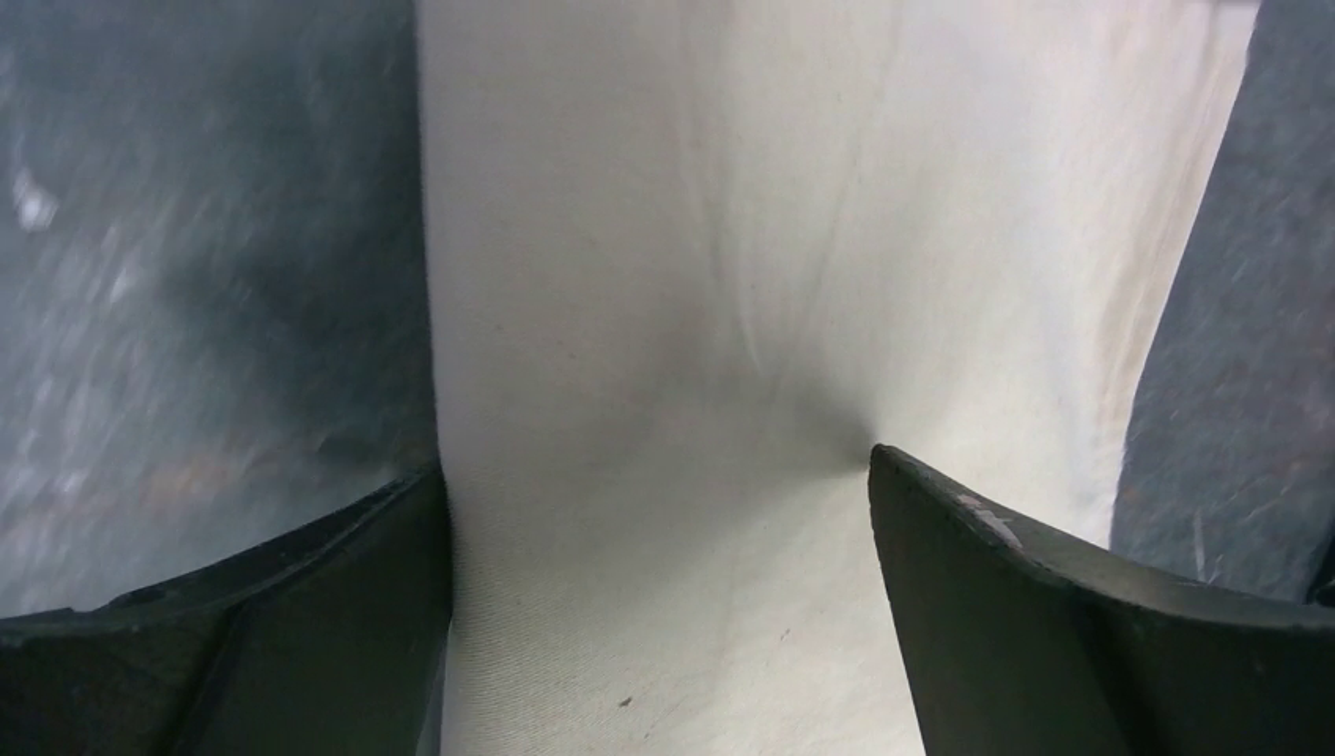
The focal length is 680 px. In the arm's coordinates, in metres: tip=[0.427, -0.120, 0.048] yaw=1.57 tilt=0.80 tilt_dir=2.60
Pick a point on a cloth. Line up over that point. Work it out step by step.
Cloth: at (808, 216)
Spot straight below the gripper: (648, 451)
Error right in the picture ≈ 0.042 m
Error up in the picture ≈ 0.053 m
Picture right, in the arm's axes = (cos(yaw), sin(yaw)) = (cos(1.57), sin(1.57)) = (0.001, 1.000)
Picture up, in the arm's axes = (-sin(yaw), cos(yaw)) = (-1.000, 0.001)
Move = error right × picture right + error up × picture up = 0.042 × (0.001, 1.000) + 0.053 × (-1.000, 0.001) = (-0.053, 0.042) m
New position = tip + move = (0.427, -0.120) + (-0.053, 0.042) = (0.374, -0.078) m
Distance to move = √((-0.053)² + 0.042²) = 0.068 m
Already lined up (within 0.02 m)? 0.068 ≥ 0.02, so no
